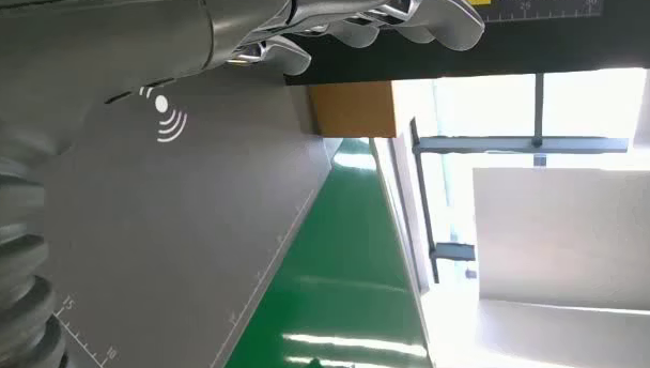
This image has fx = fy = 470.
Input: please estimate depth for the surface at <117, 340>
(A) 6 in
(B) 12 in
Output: B
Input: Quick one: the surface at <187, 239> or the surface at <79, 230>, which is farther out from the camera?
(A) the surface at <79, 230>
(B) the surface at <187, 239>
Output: B
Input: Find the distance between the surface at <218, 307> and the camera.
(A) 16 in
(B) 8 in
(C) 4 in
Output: A
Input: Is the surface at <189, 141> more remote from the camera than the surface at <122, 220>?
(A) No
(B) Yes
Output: B
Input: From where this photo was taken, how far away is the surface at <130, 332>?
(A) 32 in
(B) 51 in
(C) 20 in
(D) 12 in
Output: D
